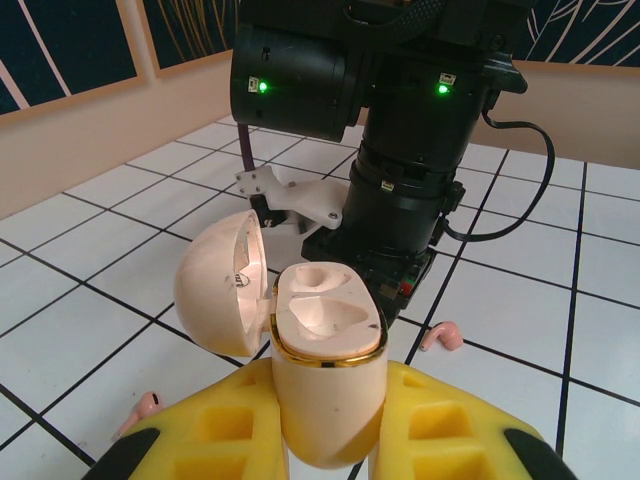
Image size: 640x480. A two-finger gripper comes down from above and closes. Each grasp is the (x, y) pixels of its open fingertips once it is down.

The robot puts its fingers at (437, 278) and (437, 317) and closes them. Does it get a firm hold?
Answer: No

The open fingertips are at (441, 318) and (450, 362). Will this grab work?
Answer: Yes

